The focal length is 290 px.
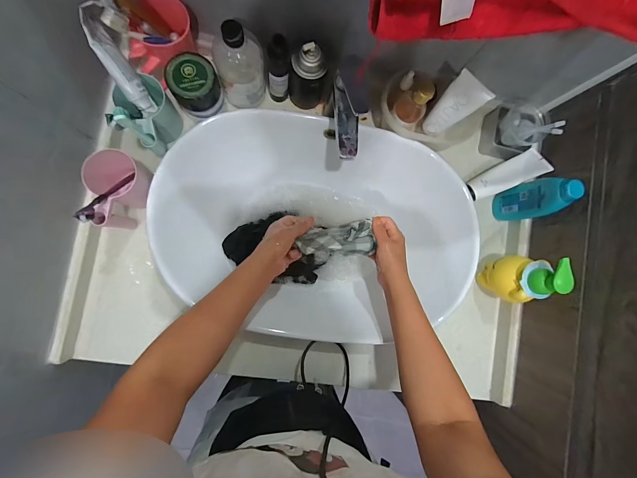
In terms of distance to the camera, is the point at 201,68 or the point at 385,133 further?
the point at 385,133

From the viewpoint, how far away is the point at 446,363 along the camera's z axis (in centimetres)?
40.2

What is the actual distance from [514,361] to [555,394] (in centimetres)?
8.7

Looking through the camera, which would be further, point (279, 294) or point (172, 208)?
point (279, 294)

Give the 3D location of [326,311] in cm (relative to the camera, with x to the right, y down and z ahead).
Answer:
(1.6, 14.1, 56.8)

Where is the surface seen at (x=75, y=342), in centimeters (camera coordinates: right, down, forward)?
(-41.2, 17.5, 49.6)

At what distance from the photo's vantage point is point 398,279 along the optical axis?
1.521 ft

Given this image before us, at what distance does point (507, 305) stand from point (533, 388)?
148 mm

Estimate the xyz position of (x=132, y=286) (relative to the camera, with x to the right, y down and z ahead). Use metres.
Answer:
(-0.332, 0.086, 0.521)

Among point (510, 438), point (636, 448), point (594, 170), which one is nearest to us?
point (636, 448)

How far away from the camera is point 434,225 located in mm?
584

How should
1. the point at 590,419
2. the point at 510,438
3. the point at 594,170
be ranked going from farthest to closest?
the point at 510,438 → the point at 594,170 → the point at 590,419

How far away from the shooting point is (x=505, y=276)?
520 millimetres

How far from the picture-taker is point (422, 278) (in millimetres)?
592

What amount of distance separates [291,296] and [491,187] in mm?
441

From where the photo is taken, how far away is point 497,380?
575 mm

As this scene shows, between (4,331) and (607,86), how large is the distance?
0.946m

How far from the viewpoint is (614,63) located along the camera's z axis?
463 mm

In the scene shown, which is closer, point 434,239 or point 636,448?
point 636,448

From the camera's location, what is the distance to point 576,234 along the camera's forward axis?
48.5 centimetres

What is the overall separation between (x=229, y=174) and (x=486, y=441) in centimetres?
55.5

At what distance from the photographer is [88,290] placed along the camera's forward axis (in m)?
0.505

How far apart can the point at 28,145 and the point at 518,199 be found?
0.770 metres
